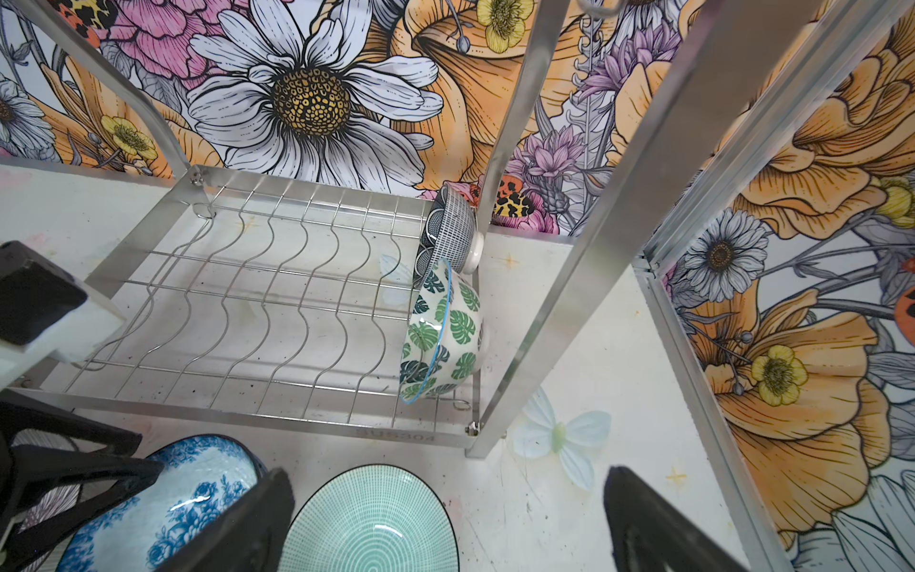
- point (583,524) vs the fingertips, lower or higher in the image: lower
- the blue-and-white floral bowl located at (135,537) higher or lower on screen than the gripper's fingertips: lower
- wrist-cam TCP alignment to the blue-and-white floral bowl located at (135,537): left 21.3 centimetres, down 14.4 centimetres
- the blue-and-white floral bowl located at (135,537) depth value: 21.8 centimetres
